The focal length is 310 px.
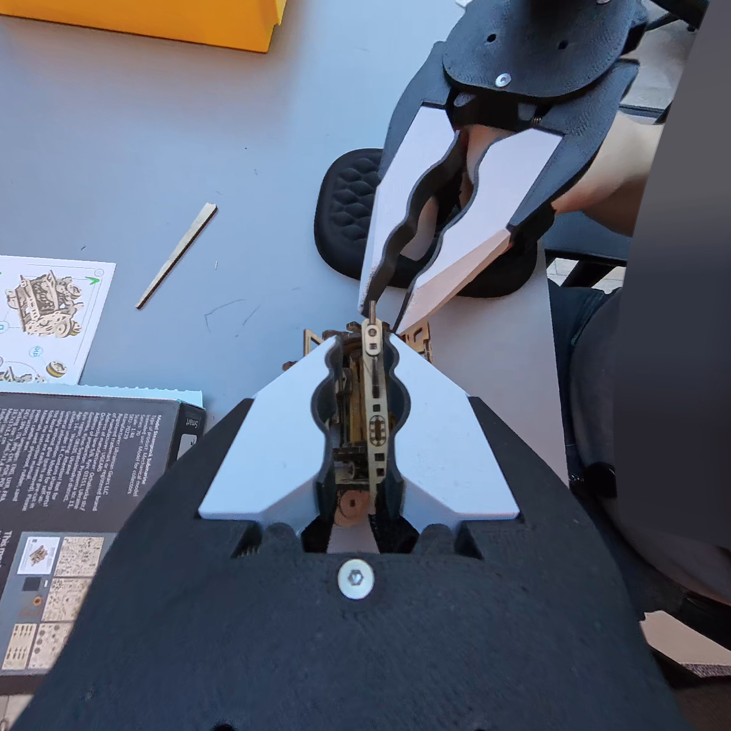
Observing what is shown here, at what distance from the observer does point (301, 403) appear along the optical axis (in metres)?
0.093

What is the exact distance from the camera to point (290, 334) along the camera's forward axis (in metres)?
0.227

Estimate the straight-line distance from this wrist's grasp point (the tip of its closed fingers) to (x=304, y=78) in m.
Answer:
0.323

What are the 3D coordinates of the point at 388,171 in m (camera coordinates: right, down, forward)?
(0.011, -0.095, 0.150)

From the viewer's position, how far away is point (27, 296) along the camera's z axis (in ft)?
0.719

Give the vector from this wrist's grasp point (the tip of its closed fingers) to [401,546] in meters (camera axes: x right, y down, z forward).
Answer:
(0.019, 0.109, 0.008)

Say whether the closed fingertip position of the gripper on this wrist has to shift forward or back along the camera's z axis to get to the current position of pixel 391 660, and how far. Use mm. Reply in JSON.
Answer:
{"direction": "back", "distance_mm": 111}

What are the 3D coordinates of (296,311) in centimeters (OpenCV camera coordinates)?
(-5.2, -4.1, 23.3)

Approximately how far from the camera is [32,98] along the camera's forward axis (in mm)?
273

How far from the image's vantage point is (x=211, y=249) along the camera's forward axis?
24.3 cm

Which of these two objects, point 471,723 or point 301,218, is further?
point 301,218

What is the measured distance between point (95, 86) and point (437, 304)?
15.34 inches

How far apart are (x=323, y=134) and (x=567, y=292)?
0.373 meters

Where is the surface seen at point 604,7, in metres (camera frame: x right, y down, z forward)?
(0.092, -0.139, 0.119)

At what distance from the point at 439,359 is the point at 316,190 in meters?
0.182

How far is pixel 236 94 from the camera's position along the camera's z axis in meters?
0.295

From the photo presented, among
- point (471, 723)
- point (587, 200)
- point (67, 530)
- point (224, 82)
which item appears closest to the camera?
point (471, 723)

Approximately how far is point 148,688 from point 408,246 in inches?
7.18

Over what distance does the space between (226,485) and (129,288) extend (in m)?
0.230

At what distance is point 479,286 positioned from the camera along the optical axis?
0.239 meters

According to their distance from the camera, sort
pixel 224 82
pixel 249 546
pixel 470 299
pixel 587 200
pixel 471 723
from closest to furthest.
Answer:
pixel 471 723 < pixel 249 546 < pixel 587 200 < pixel 470 299 < pixel 224 82

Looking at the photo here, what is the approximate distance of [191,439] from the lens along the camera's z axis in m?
0.183

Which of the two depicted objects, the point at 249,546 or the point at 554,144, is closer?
the point at 249,546

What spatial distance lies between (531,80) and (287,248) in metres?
0.182

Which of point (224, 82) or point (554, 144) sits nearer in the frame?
point (554, 144)

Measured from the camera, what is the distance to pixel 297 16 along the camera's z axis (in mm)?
337

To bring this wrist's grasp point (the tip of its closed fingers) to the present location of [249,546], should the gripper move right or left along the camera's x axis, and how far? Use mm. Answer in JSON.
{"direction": "left", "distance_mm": 23}
